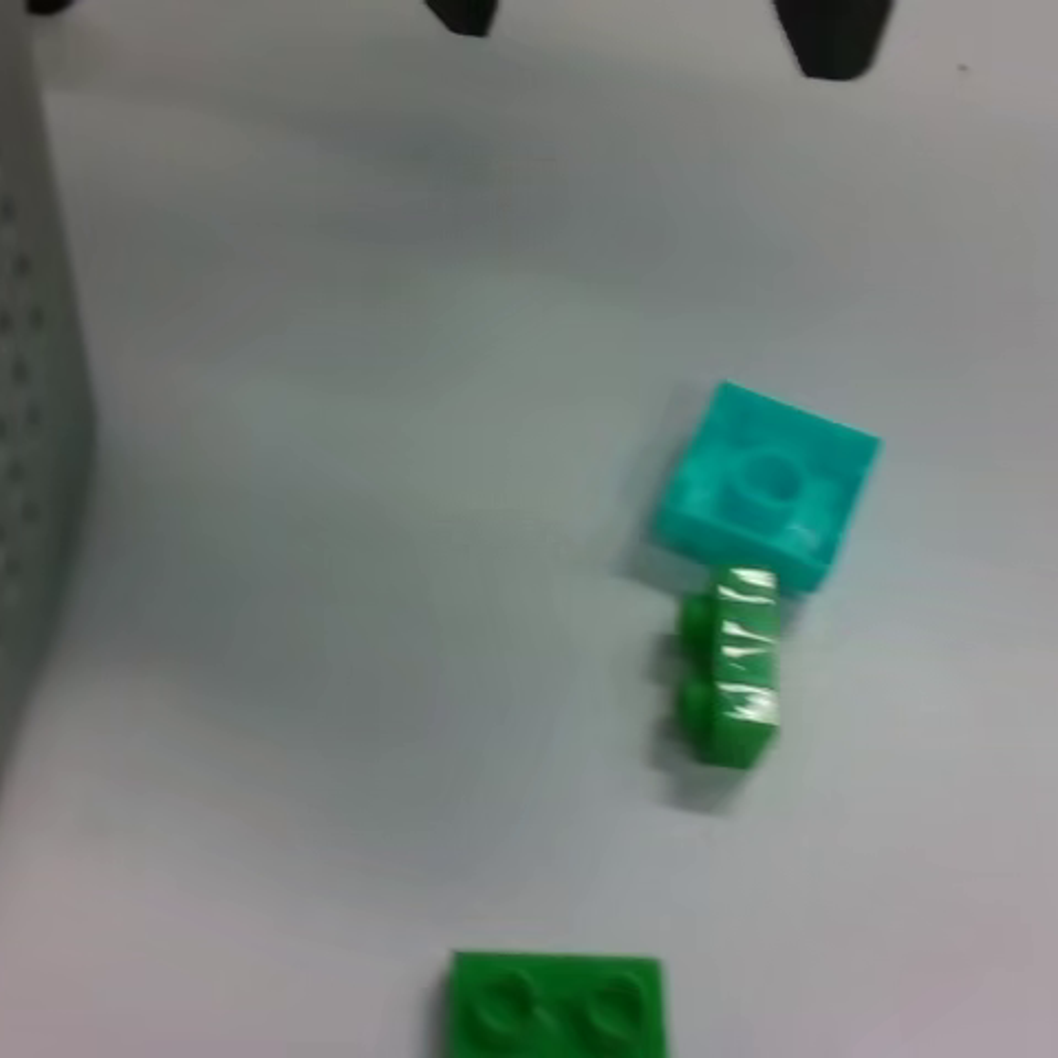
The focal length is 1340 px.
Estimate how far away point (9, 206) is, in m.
0.175
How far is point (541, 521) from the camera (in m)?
0.248
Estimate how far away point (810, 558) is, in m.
0.233
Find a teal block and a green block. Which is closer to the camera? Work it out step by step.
Teal block: at (768, 479), depth: about 24.5 cm
Green block: at (512, 1003), depth: about 19.3 cm
Depths: 19.3 < 24.5
Closer: green block
